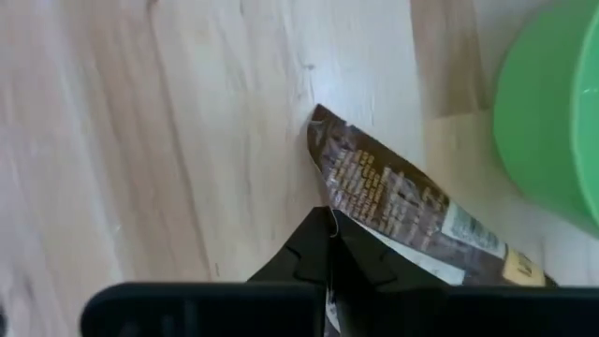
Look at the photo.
As far as I can tell, the brown food packet at (402, 211) is 123 millimeters from the camera.
The actual distance between the brown food packet at (402, 211) and the surface at (50, 233) is close to 138 millimeters.
The distance between the lens and the surface at (50, 233) is 115 millimeters.
